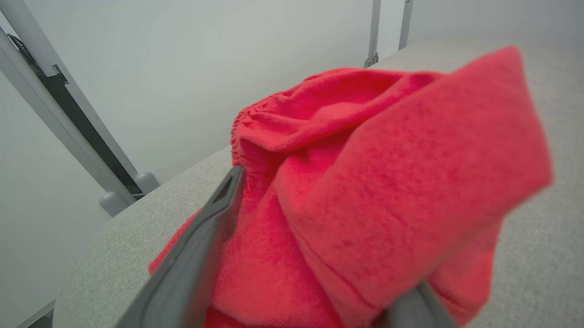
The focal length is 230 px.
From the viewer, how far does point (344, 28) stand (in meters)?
0.781

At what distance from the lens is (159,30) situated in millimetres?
417

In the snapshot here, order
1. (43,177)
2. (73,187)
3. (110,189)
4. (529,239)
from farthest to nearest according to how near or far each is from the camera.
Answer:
1. (110,189)
2. (73,187)
3. (43,177)
4. (529,239)

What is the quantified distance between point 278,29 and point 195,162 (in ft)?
1.382

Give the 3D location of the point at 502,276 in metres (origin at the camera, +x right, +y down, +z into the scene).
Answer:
(0.154, 0.083, 0.152)

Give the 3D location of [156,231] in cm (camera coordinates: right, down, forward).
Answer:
(-15.0, 7.8, 24.7)

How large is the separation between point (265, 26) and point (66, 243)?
67.3 cm

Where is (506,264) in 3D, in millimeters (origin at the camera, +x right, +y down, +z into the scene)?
(163, 77, 158)

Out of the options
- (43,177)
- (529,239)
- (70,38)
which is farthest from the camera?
(43,177)

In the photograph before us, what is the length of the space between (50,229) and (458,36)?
1.134m

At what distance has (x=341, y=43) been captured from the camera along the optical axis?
80.1 cm

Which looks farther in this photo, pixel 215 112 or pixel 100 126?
pixel 215 112

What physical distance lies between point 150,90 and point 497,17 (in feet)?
3.092

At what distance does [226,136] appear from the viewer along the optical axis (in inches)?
24.56

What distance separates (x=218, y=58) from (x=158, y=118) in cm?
19.5

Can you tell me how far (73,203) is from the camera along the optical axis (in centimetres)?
42.8

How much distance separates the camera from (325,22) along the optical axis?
0.704 metres

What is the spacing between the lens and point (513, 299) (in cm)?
14.1

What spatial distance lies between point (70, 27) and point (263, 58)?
39.4 centimetres

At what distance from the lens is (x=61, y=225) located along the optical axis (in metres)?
0.425

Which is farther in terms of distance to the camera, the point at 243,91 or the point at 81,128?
the point at 243,91

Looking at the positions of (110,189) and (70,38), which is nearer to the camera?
(70,38)

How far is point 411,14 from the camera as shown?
0.779m
